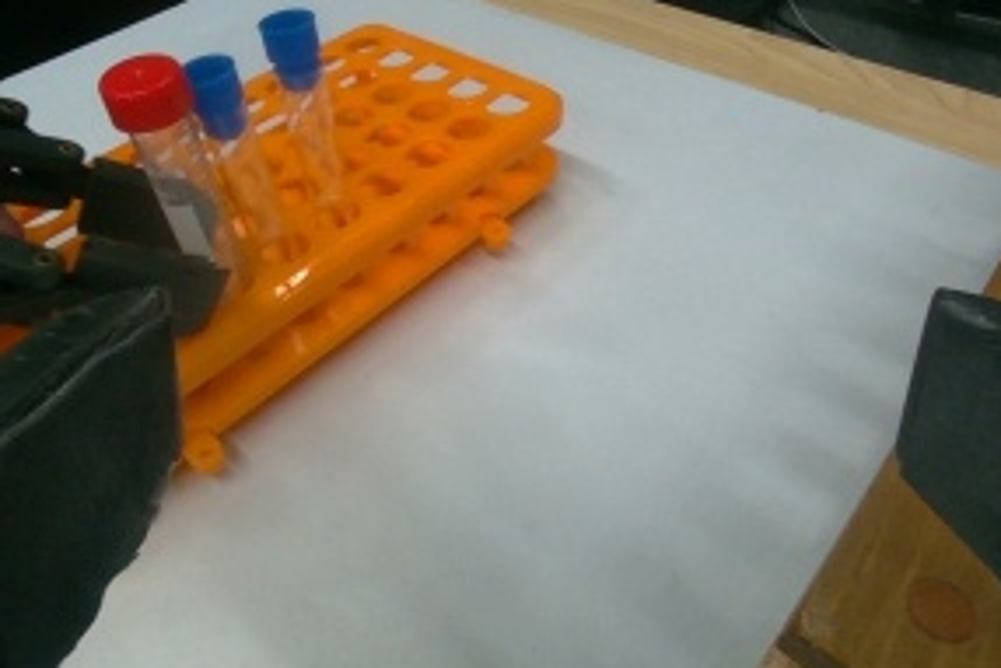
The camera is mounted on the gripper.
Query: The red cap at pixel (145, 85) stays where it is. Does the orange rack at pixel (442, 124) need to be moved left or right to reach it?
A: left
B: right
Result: A
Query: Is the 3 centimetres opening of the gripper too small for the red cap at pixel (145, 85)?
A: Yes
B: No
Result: B
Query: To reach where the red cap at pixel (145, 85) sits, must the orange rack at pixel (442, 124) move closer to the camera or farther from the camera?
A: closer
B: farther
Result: A
